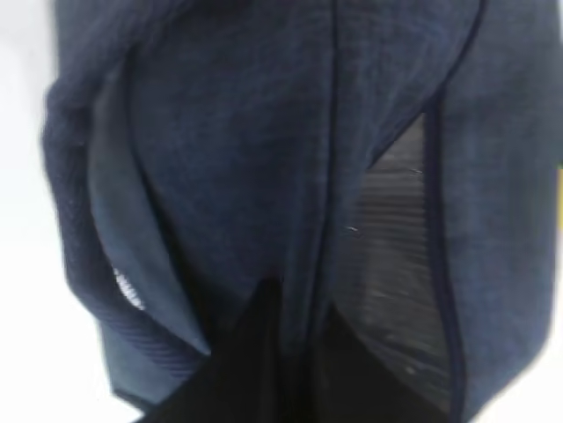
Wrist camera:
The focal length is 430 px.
The surface at (258, 359) sits 7.8cm from the camera.
From the surface at (11, 85) to the surface at (32, 374) it is 19.7cm.
The camera is separated from the surface at (11, 85) by 29.4cm.
The z-distance from the camera to the surface at (34, 326) is 30.0cm.
